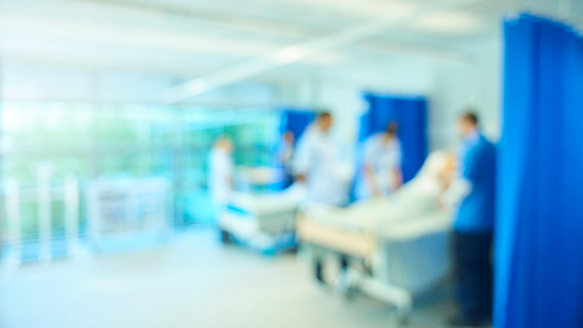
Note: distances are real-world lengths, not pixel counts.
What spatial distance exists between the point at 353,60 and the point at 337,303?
3691 millimetres

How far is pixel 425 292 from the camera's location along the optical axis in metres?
3.22

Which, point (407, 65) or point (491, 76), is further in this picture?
point (407, 65)

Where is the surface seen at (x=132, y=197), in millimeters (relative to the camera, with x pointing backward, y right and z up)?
(-5238, -2129, -449)

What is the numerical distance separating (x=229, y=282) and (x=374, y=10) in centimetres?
297

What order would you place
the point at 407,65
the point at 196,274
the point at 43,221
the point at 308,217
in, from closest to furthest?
the point at 308,217 < the point at 196,274 < the point at 43,221 < the point at 407,65

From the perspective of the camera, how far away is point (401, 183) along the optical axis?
534cm

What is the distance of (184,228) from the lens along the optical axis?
6383 mm

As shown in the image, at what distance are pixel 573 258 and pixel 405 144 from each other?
3008 mm

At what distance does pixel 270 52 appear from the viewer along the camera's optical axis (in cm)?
500

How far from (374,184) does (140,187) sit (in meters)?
3.06

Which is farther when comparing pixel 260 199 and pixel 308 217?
pixel 260 199

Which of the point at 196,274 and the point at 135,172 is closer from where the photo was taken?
the point at 196,274

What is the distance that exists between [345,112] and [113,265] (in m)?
4.37

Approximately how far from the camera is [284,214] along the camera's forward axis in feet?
15.7

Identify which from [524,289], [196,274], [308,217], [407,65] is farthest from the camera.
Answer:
[407,65]

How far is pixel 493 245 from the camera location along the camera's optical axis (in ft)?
10.0

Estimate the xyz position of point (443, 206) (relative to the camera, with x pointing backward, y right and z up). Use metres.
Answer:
(-3.92, 1.52, -0.42)

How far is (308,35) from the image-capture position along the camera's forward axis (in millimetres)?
3844

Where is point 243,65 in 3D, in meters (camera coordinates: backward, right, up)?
(-5.52, -0.67, 1.39)

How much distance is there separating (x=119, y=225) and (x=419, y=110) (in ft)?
14.4

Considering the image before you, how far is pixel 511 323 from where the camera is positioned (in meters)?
2.21

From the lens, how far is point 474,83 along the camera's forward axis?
518cm
